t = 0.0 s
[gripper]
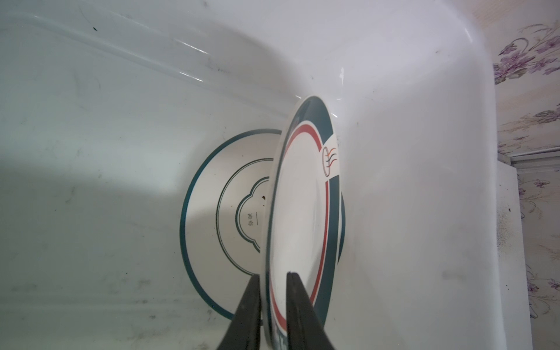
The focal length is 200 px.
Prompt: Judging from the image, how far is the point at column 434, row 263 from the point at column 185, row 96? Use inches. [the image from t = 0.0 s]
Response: Approx. 10.1 inches.

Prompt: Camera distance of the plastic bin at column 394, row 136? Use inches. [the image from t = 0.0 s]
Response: Approx. 8.1 inches.

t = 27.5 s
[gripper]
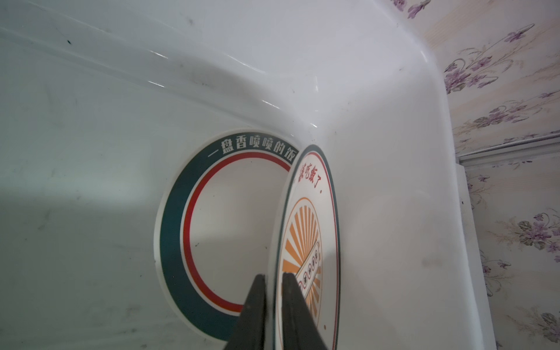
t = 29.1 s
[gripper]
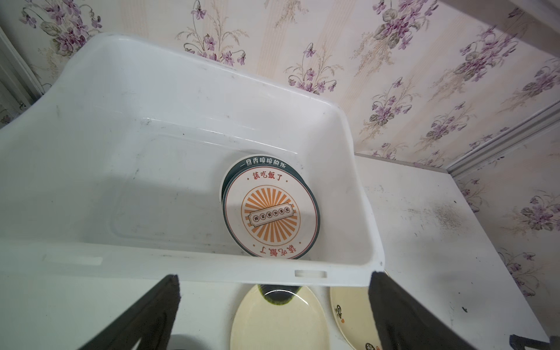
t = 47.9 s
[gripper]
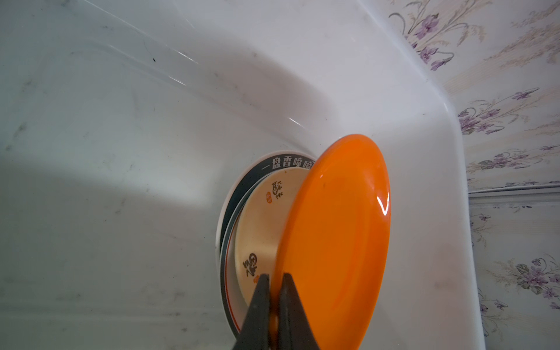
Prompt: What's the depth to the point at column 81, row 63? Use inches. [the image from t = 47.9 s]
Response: Approx. 6.5 inches.

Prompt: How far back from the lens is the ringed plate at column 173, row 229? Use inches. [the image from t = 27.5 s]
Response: Approx. 6.0 inches.

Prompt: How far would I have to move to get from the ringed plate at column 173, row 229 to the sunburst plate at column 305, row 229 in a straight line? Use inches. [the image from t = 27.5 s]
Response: Approx. 4.0 inches.

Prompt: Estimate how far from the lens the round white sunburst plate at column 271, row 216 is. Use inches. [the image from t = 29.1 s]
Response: Approx. 13.7 inches.

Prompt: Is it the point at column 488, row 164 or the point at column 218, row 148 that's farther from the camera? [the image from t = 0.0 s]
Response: The point at column 218, row 148.

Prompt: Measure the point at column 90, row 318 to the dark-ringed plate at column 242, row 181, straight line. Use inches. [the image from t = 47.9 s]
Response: Approx. 5.8 inches.

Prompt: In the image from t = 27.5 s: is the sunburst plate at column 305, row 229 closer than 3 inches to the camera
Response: No.

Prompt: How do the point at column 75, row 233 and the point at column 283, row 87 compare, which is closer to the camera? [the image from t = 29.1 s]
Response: The point at column 75, row 233.

